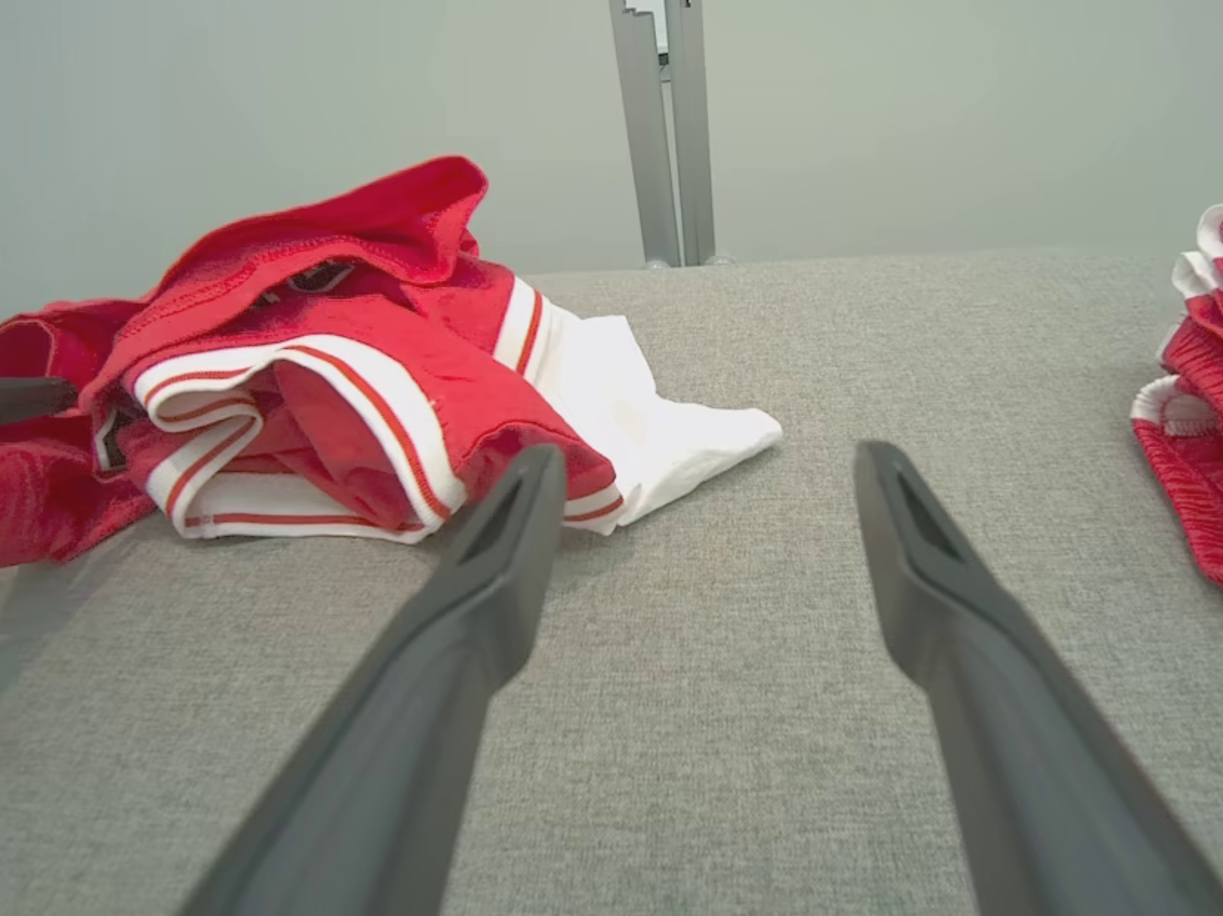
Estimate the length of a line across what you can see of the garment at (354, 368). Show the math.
True size: about 12.0 cm
Edge pixels: (344, 196), (365, 535)
Size in the image = sqrt((365 - 344)^2 + (535 - 196)^2) = 340 px
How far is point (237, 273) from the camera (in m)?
0.244
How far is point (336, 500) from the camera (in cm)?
26.2
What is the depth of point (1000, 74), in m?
0.634
